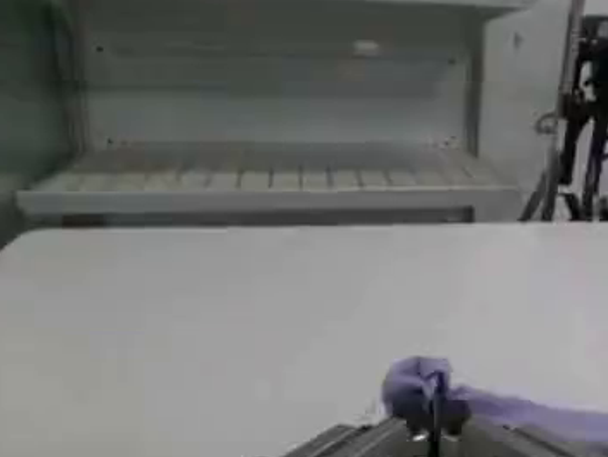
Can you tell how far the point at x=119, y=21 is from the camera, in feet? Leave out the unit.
4
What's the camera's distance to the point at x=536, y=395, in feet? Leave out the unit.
1
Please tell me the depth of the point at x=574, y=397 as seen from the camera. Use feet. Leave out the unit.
1
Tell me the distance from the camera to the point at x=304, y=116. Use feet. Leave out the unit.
5
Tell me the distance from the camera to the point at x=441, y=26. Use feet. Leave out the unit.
4
